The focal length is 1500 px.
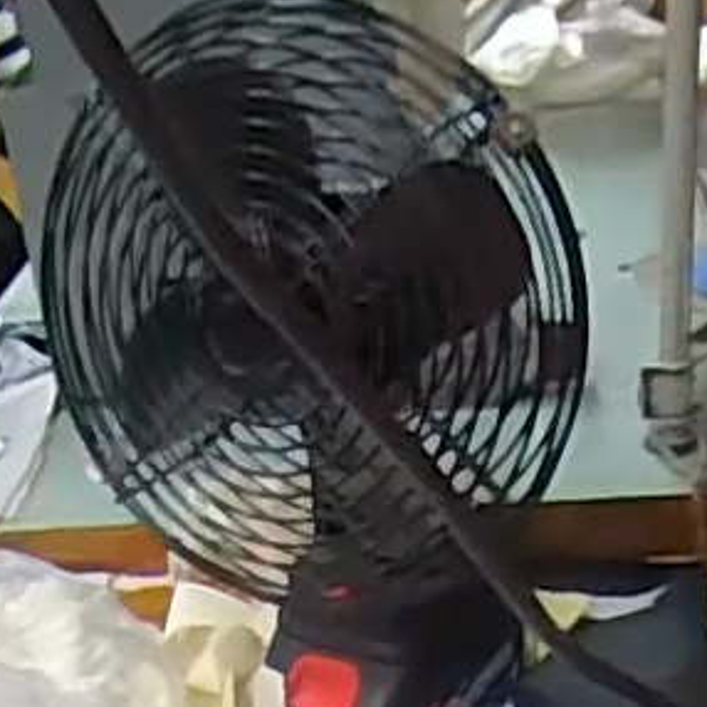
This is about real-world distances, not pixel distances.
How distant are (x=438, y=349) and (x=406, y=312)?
0.86 inches

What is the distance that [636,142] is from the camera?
129.8cm

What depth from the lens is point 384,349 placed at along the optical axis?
522 mm

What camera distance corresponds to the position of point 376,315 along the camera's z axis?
0.51m

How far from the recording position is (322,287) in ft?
1.64

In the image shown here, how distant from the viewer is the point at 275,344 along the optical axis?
20.52 inches

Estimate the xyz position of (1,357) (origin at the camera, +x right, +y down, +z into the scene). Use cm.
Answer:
(-23.4, 0.3, 99.6)

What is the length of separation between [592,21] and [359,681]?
0.97 meters

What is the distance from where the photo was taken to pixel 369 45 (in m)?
0.48

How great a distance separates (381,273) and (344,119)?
50mm

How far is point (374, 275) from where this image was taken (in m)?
0.50

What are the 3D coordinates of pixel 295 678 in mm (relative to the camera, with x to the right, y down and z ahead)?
(-23, 127, 579)

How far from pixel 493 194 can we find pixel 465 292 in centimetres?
4.2

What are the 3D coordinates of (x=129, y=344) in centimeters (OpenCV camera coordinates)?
(-8.0, -0.3, 53.5)

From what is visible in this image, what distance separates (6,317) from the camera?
39.94 inches

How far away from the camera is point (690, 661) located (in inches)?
26.87
